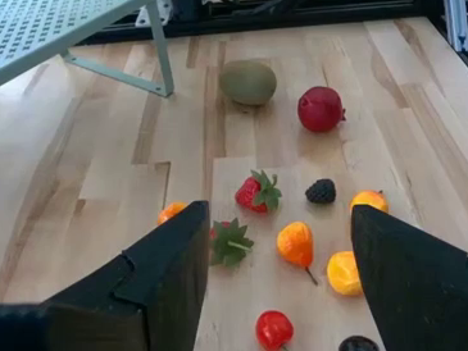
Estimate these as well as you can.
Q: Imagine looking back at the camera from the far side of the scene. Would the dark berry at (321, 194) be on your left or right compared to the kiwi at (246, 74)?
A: left
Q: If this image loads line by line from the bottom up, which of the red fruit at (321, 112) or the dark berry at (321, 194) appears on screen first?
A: the dark berry
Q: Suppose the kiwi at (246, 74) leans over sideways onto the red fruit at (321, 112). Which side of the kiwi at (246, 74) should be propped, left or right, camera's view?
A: right
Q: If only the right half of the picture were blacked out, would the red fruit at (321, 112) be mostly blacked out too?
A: yes
